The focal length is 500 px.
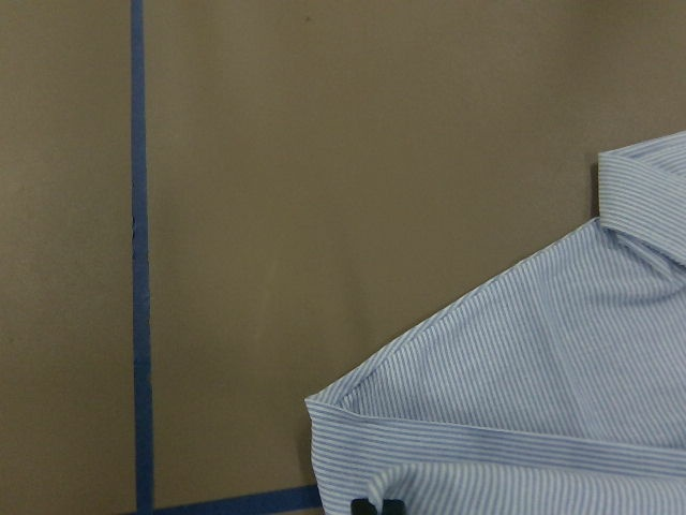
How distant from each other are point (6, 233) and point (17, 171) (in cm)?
4.4

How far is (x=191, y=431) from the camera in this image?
0.841 ft

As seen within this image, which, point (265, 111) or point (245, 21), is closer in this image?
point (265, 111)

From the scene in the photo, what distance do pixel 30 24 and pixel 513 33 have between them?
341 mm

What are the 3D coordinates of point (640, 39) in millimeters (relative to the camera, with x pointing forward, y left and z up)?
(290, -173, 129)

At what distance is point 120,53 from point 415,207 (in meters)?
0.234

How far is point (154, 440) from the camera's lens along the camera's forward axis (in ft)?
0.845

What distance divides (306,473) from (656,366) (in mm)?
175

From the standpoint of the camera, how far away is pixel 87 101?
33.4 centimetres

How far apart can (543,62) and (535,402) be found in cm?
19.4

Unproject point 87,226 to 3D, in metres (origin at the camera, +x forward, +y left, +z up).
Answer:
(0.304, 0.156, 0.020)

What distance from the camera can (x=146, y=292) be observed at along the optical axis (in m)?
0.284

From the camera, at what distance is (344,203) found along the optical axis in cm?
28.3

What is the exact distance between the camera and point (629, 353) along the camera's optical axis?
23.8 centimetres

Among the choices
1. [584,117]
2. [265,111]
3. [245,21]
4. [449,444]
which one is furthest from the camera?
[245,21]

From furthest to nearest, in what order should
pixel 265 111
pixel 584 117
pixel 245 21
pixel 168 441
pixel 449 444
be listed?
pixel 245 21, pixel 265 111, pixel 584 117, pixel 168 441, pixel 449 444

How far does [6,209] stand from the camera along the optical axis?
0.317 m

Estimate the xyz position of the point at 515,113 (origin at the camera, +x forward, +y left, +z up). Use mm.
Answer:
(286, -98, 84)

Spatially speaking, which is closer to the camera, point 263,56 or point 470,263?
point 470,263

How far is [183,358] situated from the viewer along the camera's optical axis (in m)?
0.269

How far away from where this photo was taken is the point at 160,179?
0.306 m

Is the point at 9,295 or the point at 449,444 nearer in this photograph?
the point at 449,444

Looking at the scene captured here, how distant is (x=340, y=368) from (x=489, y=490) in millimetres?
88
